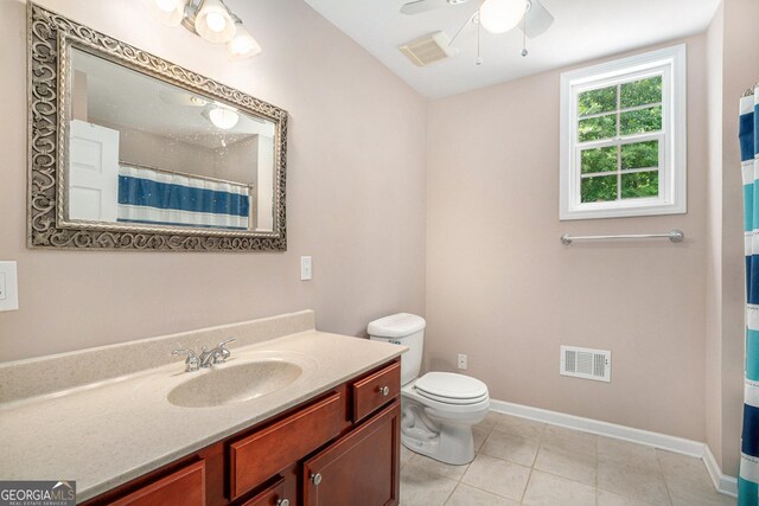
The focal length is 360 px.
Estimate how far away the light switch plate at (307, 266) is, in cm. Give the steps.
Edges: (306, 255), (306, 280)
True size ≈ 13.2 cm
Size in the image = 280 − 255 = 25 px
Distance from the camera = focal length × true size / size in the image = 360 × 13.2 / 25 = 190.1 cm
